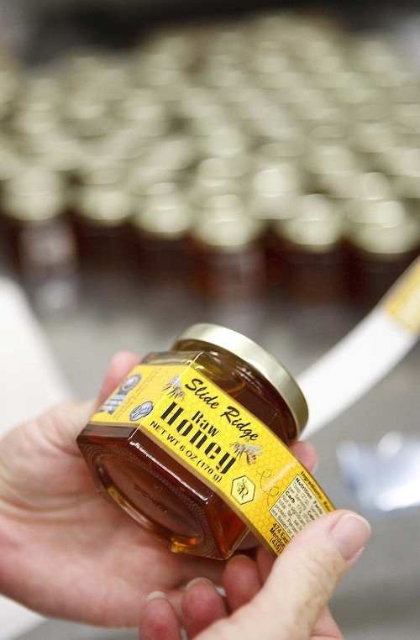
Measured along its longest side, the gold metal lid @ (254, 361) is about 5.8 cm.
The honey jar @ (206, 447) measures 8.1 cm across.
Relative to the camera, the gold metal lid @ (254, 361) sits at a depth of 47.5 cm.
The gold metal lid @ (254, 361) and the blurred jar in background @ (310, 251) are 23.7 cm apart.
